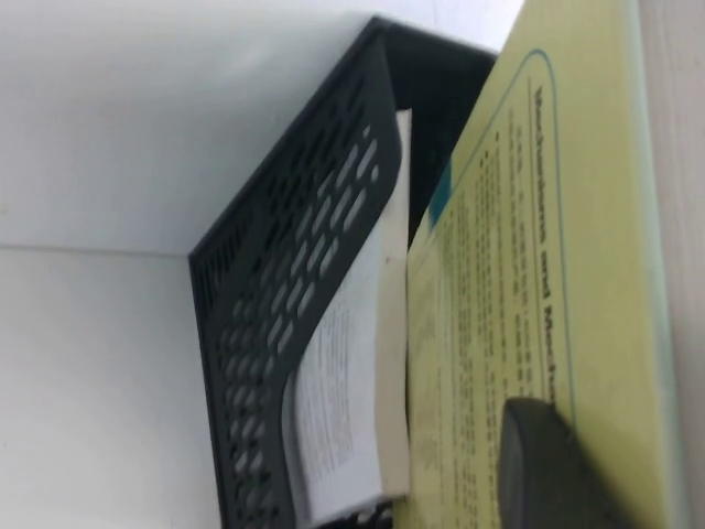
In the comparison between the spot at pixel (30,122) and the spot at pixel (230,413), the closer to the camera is the spot at pixel (30,122).
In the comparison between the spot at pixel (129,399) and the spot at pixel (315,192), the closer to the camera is the spot at pixel (315,192).
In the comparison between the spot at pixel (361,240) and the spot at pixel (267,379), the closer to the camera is the spot at pixel (361,240).
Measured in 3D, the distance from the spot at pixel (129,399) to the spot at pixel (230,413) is 8 cm.
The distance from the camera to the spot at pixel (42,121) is 36 cm.
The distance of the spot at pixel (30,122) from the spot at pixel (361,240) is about 19 cm.
